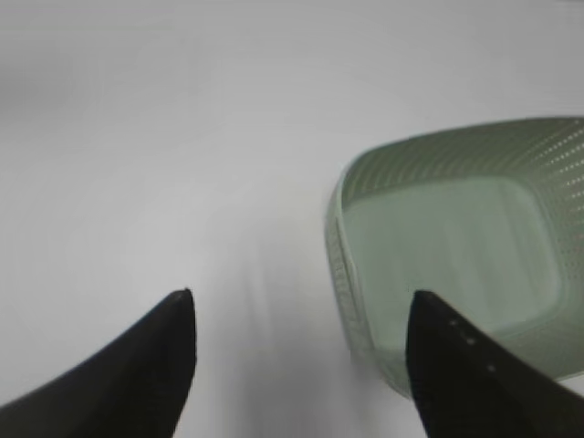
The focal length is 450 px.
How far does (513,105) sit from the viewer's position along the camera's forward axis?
15.06 inches

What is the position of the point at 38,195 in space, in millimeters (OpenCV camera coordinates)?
(-175, -7, 309)

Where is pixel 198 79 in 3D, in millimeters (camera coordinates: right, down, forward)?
(-73, -97, 343)

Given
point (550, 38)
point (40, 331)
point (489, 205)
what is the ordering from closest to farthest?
point (40, 331) < point (489, 205) < point (550, 38)

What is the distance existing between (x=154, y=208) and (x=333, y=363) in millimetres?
167

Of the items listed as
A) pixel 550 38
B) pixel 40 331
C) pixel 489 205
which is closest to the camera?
pixel 40 331

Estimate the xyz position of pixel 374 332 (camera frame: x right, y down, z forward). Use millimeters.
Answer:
(55, 88, 312)

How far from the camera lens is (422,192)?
1.105 ft

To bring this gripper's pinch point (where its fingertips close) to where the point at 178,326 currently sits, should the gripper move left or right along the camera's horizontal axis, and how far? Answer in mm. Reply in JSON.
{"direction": "left", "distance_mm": 29}

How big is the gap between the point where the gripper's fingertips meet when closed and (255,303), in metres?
0.20

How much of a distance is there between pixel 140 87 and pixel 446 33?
0.26 metres

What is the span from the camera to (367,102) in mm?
362

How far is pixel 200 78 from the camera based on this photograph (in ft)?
1.13

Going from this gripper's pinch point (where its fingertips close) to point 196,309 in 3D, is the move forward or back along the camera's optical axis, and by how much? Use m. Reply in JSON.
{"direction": "forward", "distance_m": 0.190}

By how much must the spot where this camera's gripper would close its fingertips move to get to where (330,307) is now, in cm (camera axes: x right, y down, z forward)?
(2.4, 4.1, 20.4)

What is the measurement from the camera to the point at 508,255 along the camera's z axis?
33.6 cm

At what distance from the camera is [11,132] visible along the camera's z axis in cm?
31.4

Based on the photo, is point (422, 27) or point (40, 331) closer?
point (40, 331)

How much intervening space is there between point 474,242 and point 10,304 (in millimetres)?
322

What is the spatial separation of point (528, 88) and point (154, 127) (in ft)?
1.02

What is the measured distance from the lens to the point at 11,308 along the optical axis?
0.958 ft

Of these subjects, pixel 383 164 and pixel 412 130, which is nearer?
pixel 383 164

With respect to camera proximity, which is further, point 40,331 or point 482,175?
point 482,175

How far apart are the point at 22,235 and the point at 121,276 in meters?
0.07

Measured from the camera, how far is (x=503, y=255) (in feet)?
1.10

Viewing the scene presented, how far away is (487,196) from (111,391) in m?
0.32

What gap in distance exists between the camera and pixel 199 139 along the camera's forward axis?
0.33 metres
